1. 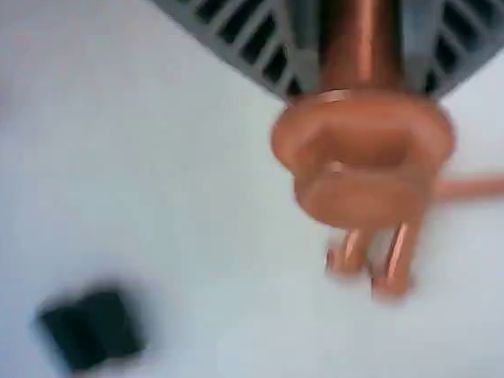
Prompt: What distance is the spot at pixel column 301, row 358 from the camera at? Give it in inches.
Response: 12.1

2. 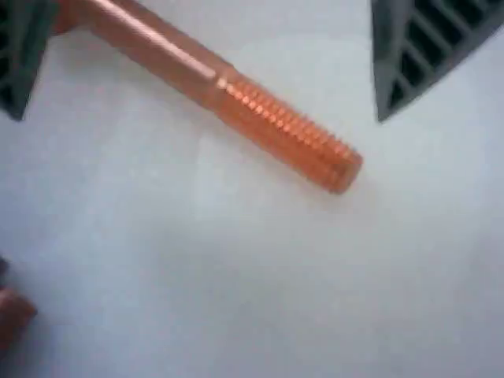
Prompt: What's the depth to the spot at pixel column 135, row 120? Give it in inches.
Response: 5.8

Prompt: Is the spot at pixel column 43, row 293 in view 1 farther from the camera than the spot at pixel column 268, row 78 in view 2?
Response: yes

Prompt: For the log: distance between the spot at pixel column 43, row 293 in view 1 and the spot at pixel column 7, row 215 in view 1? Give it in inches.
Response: 3.1

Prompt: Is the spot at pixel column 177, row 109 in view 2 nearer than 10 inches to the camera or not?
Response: yes

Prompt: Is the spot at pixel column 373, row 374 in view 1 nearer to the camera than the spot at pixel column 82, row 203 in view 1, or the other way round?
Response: spot at pixel column 373, row 374 in view 1

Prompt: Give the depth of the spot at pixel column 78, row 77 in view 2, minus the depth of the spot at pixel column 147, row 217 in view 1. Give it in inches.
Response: -8.0

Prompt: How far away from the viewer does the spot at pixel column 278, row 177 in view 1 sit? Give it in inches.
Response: 13.9

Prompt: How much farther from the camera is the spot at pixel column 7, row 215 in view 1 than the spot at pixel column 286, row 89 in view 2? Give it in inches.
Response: 8.1

